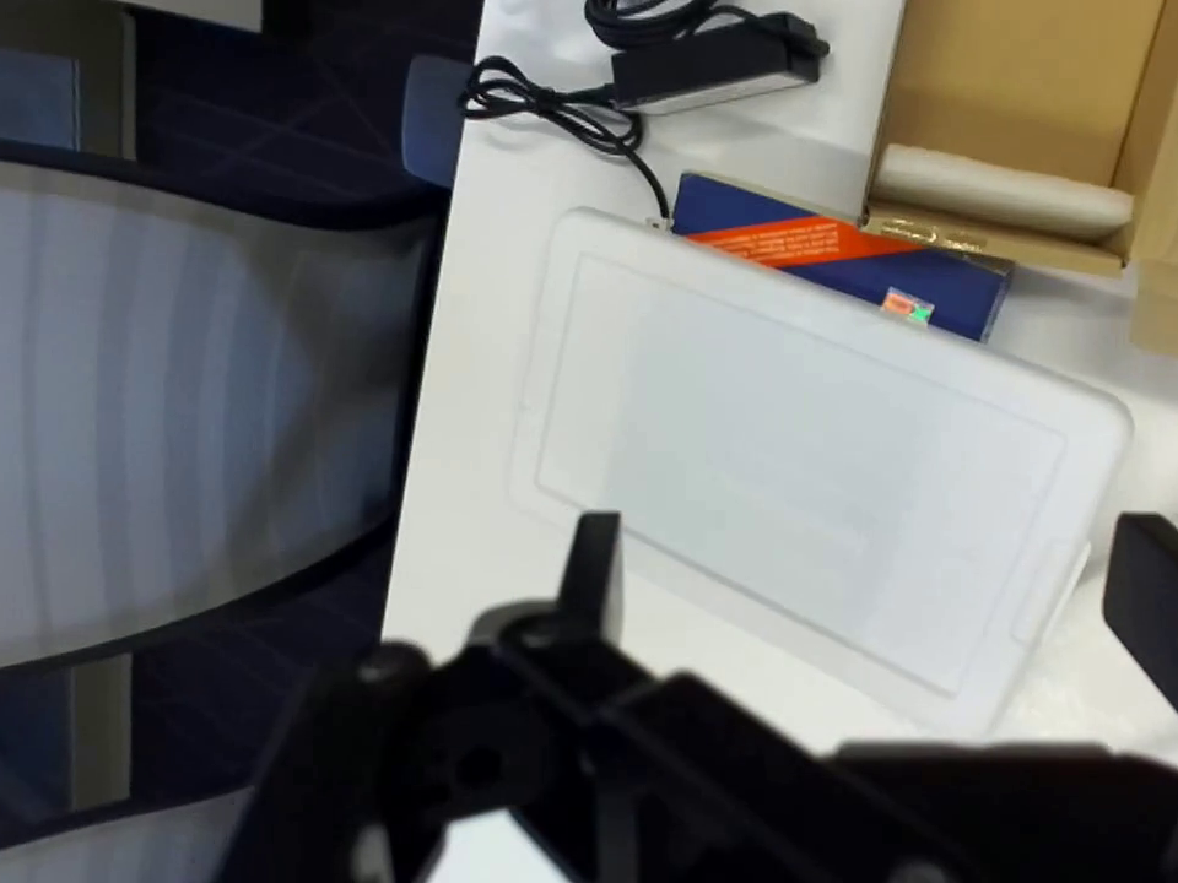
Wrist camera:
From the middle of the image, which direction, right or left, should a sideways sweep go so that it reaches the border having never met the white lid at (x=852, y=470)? Left.
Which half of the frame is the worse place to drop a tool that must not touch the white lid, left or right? Right.
